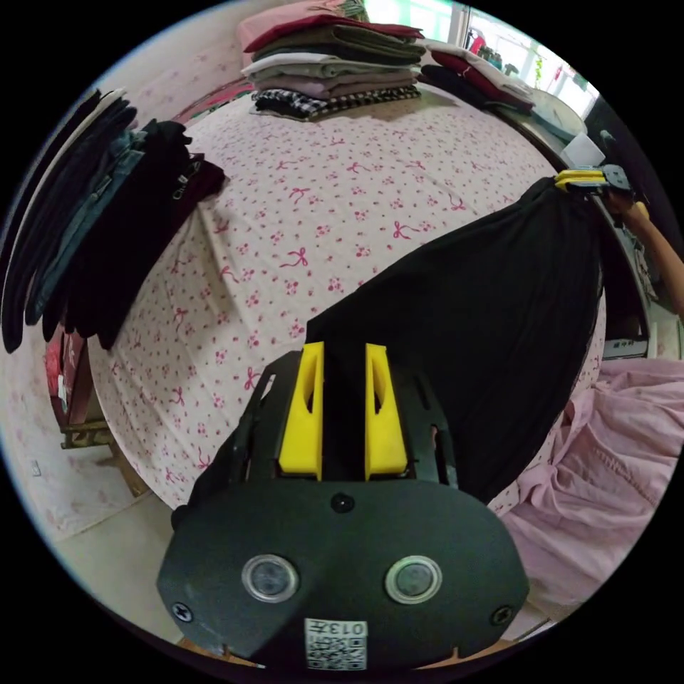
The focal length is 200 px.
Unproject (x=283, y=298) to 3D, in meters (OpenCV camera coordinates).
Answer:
(-0.075, -0.062, 0.242)

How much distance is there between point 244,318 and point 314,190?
0.224 metres

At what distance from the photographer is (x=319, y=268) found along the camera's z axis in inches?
9.55

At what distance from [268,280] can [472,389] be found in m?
0.289

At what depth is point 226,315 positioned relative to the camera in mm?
247

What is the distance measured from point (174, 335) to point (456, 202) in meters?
0.498

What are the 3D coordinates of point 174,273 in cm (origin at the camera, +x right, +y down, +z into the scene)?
(-29.7, -13.0, 26.3)

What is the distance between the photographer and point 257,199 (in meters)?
0.262

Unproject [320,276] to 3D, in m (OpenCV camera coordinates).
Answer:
(-0.028, -0.090, 0.241)

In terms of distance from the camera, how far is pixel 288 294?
242 mm

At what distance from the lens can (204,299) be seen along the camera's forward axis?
0.252 meters

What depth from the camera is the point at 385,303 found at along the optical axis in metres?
0.223

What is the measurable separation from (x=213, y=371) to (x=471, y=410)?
1.107ft

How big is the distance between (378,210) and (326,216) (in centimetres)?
7.5

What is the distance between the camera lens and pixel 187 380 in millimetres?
246

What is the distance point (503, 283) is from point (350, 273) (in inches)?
8.05

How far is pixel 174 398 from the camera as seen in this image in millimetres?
246

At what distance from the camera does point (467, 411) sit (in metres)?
0.205
